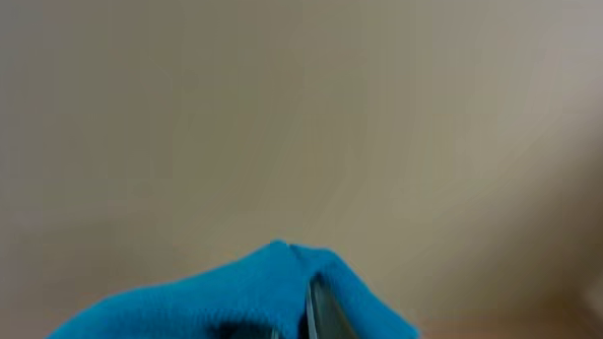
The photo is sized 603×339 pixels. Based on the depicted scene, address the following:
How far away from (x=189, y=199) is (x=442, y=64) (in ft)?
0.980

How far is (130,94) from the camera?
0.291 meters

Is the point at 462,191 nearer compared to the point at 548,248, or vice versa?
the point at 462,191

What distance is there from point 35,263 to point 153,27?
32.8cm

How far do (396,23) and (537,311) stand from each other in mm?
646

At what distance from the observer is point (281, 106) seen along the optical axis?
12.55 inches

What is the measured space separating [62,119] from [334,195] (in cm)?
28.6

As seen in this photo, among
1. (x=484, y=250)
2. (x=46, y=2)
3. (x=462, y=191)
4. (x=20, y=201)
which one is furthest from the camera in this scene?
(x=484, y=250)

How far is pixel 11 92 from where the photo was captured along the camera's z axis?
10.84 inches

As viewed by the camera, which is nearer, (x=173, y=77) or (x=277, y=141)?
(x=173, y=77)

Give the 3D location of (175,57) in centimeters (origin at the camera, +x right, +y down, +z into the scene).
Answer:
(-10.8, -9.6, 27.9)

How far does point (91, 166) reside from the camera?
12.88 inches

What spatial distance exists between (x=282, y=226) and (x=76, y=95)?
0.839 ft

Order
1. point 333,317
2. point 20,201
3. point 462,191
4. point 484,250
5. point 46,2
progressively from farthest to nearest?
point 484,250
point 462,191
point 20,201
point 46,2
point 333,317

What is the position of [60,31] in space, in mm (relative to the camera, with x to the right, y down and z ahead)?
(-190, -109, 255)

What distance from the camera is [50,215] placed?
1.161 feet

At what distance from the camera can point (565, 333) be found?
23.54 inches

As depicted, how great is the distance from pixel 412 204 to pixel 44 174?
1.358 feet

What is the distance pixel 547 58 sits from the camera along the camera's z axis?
0.326 meters

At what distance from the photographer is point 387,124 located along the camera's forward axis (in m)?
0.347

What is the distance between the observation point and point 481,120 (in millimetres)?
361

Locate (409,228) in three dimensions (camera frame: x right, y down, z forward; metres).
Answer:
(0.147, 0.081, 0.449)

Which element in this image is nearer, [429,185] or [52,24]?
[52,24]
